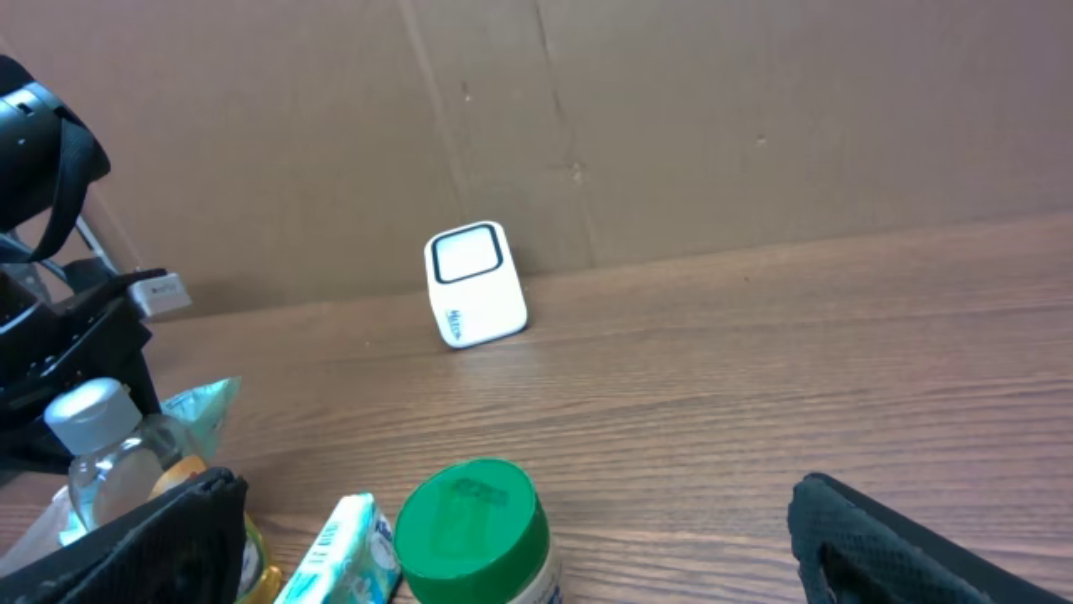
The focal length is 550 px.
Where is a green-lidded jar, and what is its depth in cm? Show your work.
Position in the image: (475, 544)
Opposite edges: (396, 531), (549, 531)
Apparent size = 549 - 396 = 153 px
True size: about 6.7 cm
Depth = focal length * true size / apparent size = 550 * 6.7 / 153 = 24.1 cm
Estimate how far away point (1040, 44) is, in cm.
44.8
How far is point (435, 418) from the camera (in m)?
0.455
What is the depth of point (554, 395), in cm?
44.5
